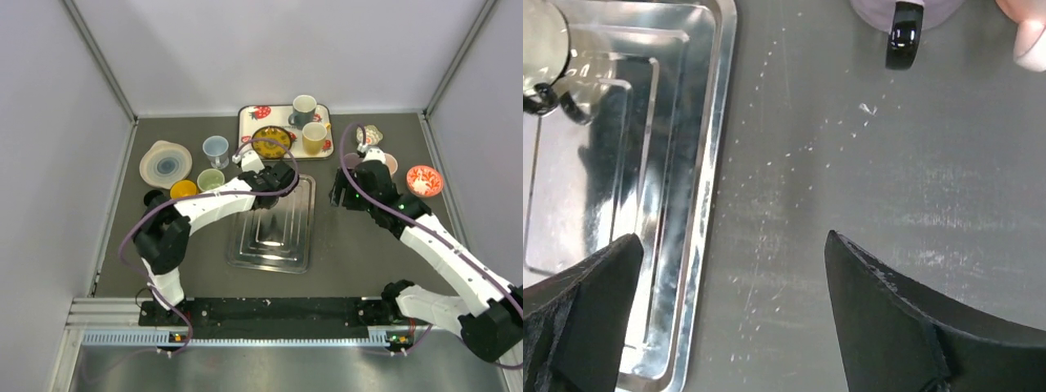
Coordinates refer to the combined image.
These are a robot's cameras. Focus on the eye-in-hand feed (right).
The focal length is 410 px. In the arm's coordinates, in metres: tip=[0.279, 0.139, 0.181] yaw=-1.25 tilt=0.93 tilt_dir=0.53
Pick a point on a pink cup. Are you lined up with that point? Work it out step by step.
Pink cup: at (1039, 3)
Where the gripper would land if it went straight down: (793, 219)
Gap right in the picture ≈ 0.144 m
Gap up in the picture ≈ 0.127 m
Picture right, in the arm's axes = (cos(yaw), sin(yaw)) = (cos(-1.25), sin(-1.25)) = (0.315, -0.949)
Picture up, in the arm's axes = (-sin(yaw), cos(yaw)) = (0.949, 0.315)
Move = gap right · picture right + gap up · picture up = 0.144 · (0.315, -0.949) + 0.127 · (0.949, 0.315) = (0.166, -0.097) m
Goal = tip + move = (0.279, 0.139) + (0.166, -0.097) = (0.445, 0.042) m
Distance to move = √(0.166² + (-0.097)²) = 0.192 m
Lined up (within 0.02 m)? 0.192 ≥ 0.02, so no
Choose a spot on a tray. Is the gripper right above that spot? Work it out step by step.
Tray: at (670, 141)
Where the gripper would land if it went straight down: (793, 219)
Gap right in the picture ≈ -0.099 m
Gap up in the picture ≈ 0.061 m
Picture right, in the arm's axes = (cos(yaw), sin(yaw)) = (cos(-1.25), sin(-1.25)) = (0.315, -0.949)
Picture up, in the arm's axes = (-sin(yaw), cos(yaw)) = (0.949, 0.315)
Move = gap right · picture right + gap up · picture up = -0.099 · (0.315, -0.949) + 0.061 · (0.949, 0.315) = (0.027, 0.113) m
Goal = tip + move = (0.279, 0.139) + (0.027, 0.113) = (0.306, 0.252) m
Distance to move = √(0.027² + 0.113²) = 0.116 m
Lined up (within 0.02 m)? 0.116 ≥ 0.02, so no
